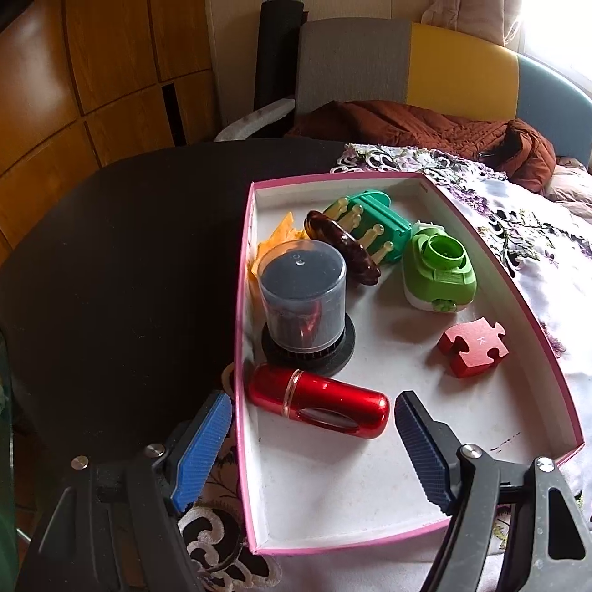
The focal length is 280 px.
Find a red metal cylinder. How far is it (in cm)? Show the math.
Location: (318, 403)
Opposite edges: (310, 424), (323, 377)
Size in pixels = sqrt((323 - 310)**2 + (424 - 377)**2) = 49 px
Actual size ~ 2.5 cm
Depth = focal length * actual size / size in pixels = 280 * 2.5 / 49 = 14.3 cm
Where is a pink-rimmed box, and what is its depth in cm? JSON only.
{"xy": [546, 346], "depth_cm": 13.3}
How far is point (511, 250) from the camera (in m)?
0.245
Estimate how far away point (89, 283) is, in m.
0.232
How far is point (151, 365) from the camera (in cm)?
17.4
